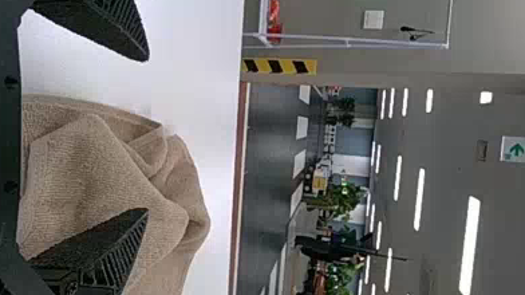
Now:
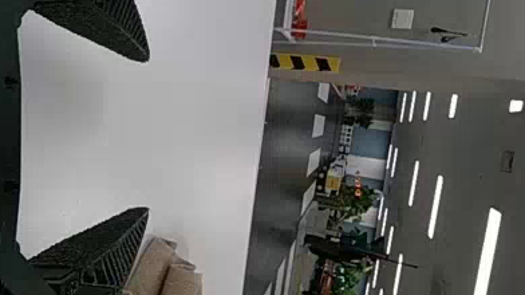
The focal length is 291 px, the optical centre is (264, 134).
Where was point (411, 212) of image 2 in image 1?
[397, 206]
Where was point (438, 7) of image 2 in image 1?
[406, 7]
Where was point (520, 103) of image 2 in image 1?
[489, 95]
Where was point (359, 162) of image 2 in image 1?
[344, 161]
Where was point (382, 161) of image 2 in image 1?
[366, 158]
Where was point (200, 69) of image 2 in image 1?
[167, 79]
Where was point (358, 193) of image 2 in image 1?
[345, 192]
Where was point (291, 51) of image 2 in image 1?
[268, 55]
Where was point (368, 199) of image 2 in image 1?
[355, 196]
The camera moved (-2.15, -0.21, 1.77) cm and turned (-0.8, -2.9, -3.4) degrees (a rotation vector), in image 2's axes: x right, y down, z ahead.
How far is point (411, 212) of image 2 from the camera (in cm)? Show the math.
Match in image 1: (397, 206)
Lens distortion: small
Without the rotation = (397, 206) rotated by (0.8, 2.9, 3.4) degrees = (410, 212)
Shift in x = 410 − 411 = -1 px, too small to triangulate
Depth by eye ≈ 781.2 cm
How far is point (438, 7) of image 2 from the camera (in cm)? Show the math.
Match in image 1: (406, 7)
Lens distortion: small
Without the rotation = (406, 7) rotated by (0.8, 2.9, 3.4) degrees = (433, 8)
Shift in x = 433 − 438 = -5 px, too small to triangulate
Depth by eye ≈ 184.1 cm
